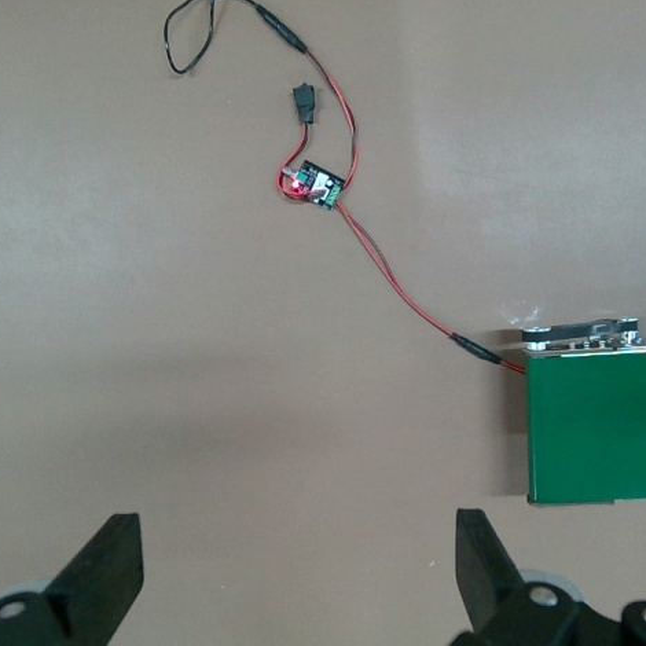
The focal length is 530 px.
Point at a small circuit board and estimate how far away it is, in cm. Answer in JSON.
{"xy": [314, 182], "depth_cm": 56.0}
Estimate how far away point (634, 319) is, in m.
0.54
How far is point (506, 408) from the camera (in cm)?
58.9
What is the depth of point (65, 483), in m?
0.63
